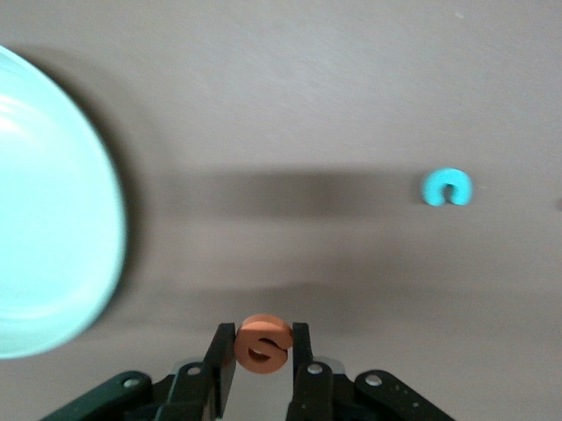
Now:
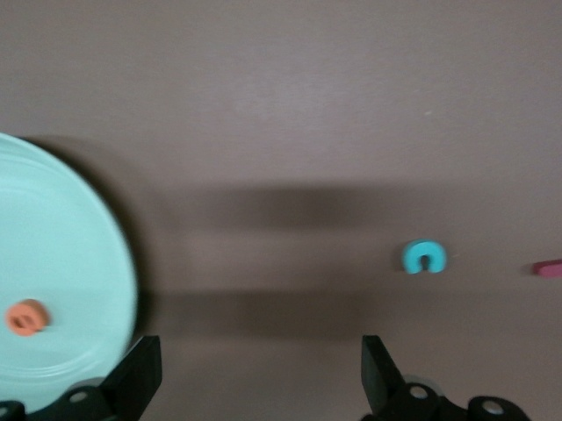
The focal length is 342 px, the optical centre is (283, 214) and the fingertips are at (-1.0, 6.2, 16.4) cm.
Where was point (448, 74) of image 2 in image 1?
out of view
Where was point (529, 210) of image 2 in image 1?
out of view
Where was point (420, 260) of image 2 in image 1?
[443, 189]
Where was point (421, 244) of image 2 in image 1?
[444, 171]
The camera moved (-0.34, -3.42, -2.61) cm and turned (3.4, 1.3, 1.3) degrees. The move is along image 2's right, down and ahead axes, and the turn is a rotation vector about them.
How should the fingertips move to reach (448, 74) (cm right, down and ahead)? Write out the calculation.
In image 1: out of view, so can't triangulate
Depth by eye ≈ 20.5 cm
Right of the camera ≈ 10.0 cm
Down from the camera ≈ -8.5 cm
Offset = (right, down, depth) − fingertips = (10.0, -8.5, 20.5) − (-1.0, 6.2, 16.4) = (11.0, -14.7, 4.1) cm
Would closing now pinch that exact spot? no
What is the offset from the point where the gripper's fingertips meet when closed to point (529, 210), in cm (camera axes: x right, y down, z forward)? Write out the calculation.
In image 1: out of view, so can't triangulate
Depth by eye ≈ 21.7 cm
Right of the camera ≈ 15.8 cm
Down from the camera ≈ -0.2 cm
Offset = (right, down, depth) − fingertips = (15.8, -0.2, 21.7) − (-1.0, 6.2, 16.4) = (16.8, -6.4, 5.3) cm
Would closing now pinch that exact spot? no
